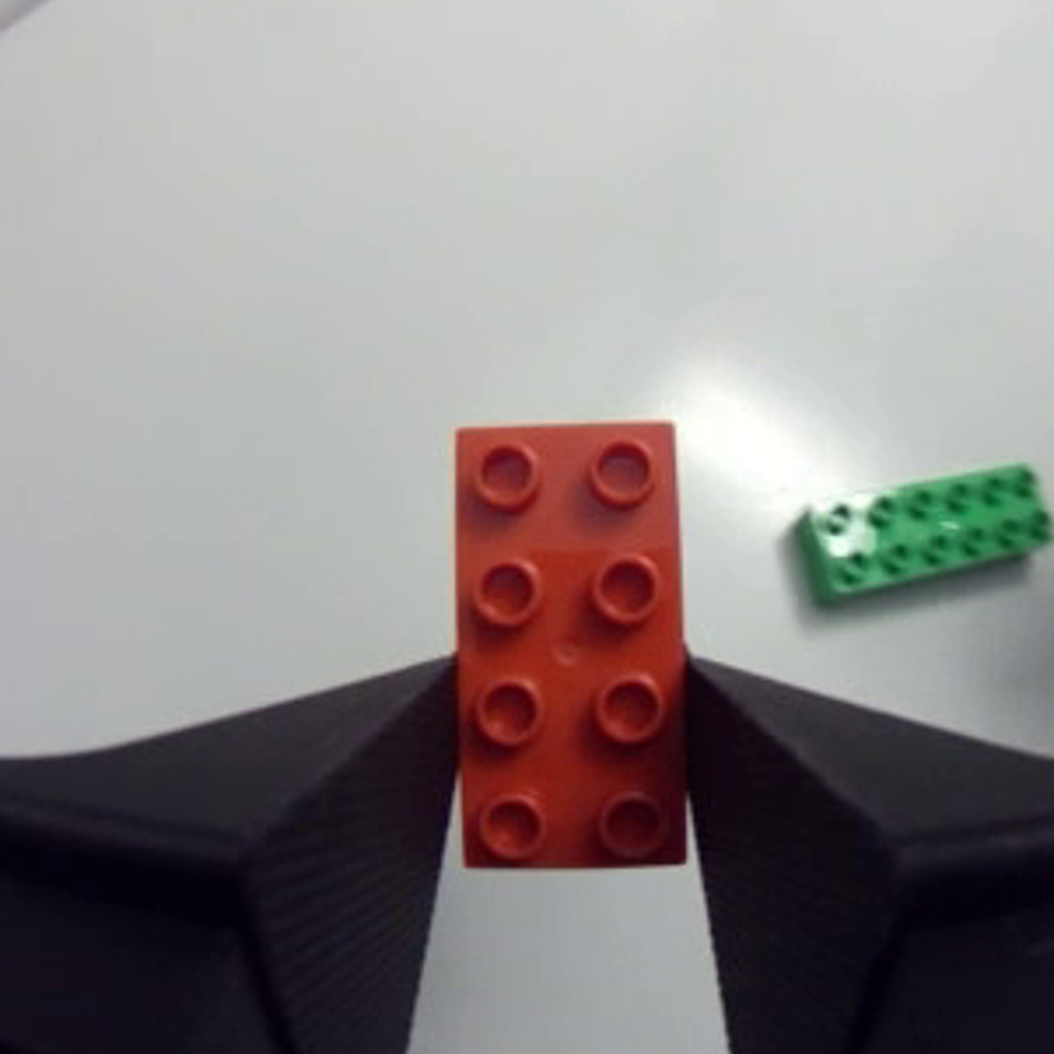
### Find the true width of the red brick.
That'd be about 3.2 cm.

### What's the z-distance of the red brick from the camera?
Close to 10.9 cm.

